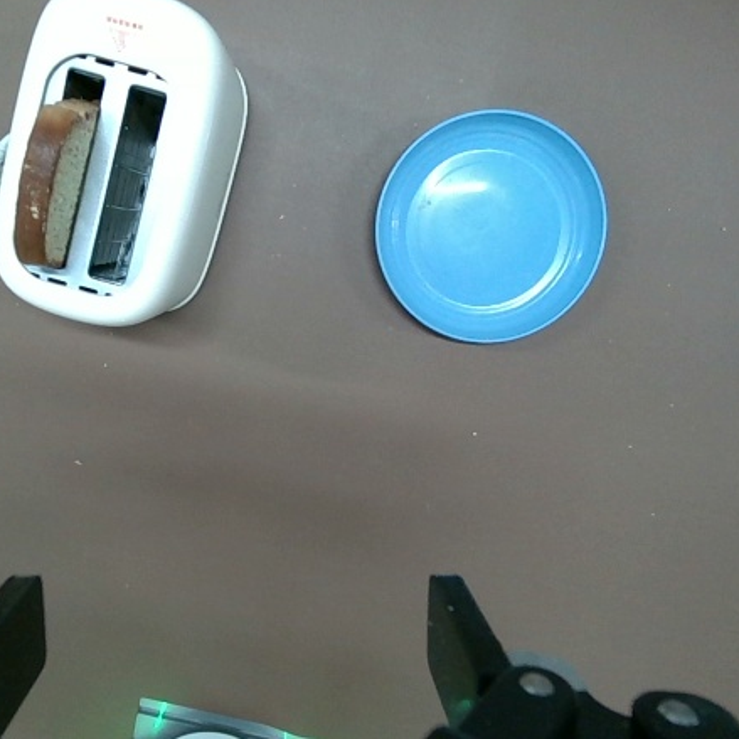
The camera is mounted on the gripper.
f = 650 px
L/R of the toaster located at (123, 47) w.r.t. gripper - left
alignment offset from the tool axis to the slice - 119 mm to the left and 158 mm up
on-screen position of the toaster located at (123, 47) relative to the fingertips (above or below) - above
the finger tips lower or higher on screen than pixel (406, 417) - lower
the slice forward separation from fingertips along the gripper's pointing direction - 231 mm
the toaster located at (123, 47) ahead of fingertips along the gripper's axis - 267 mm
